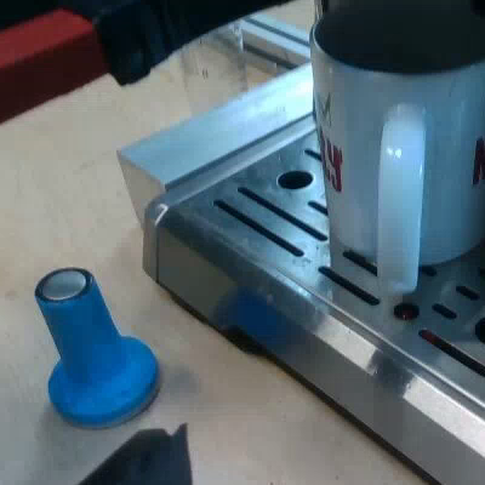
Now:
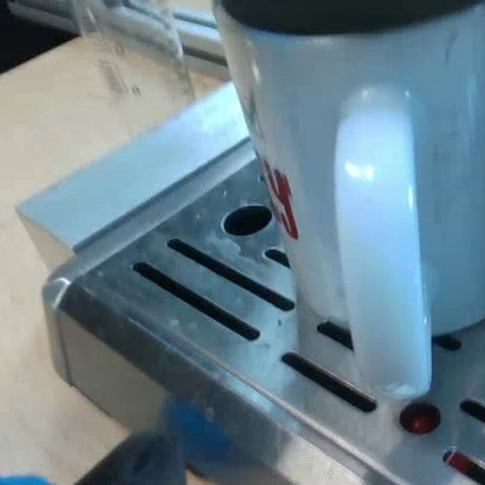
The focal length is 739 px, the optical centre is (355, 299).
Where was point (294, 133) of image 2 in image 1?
[353, 125]
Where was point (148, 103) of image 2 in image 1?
[212, 83]
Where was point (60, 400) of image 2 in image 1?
[140, 295]
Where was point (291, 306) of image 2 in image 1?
[325, 238]
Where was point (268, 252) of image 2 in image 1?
[310, 202]
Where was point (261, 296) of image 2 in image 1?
[304, 230]
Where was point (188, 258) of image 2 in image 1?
[253, 200]
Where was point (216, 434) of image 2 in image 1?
[272, 313]
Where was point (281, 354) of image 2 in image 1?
[318, 267]
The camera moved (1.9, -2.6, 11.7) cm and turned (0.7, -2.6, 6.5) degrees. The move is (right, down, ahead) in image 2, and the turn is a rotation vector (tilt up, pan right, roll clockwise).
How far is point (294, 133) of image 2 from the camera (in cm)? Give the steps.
Match in image 1: (353, 125)
Lens distortion: small
With the camera's turn undone = (353, 125) rotated by (-0.7, 2.6, -6.5) degrees = (367, 134)
Parallax in x = 367 − 294 = 73 px
Pixels from centre = 367 − 355 = 12 px
Depth = (focal length × move right − pixels from centre × move ahead) / parallax = (739 × 1.9 − 12 × 11.7) / 73 = (1404.1 − 140.4) / 73 = 1263.7 / 73 = 17.3 cm
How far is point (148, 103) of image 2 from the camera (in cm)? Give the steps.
Match in image 1: (212, 83)
Lens distortion: small
With the camera's turn undone = (212, 83) rotated by (-0.7, 2.6, -6.5) degrees = (224, 110)
Parallax in x = 224 − 148 = 76 px
Pixels from centre = 224 − 355 = -131 px
Depth = (focal length × move right − pixels from centre × move ahead) / parallax = (739 × 1.9 − (-131) × 11.7) / 76 = (1404.1 − (-1532.7)) / 76 = 2936.8 / 76 = 38.6 cm
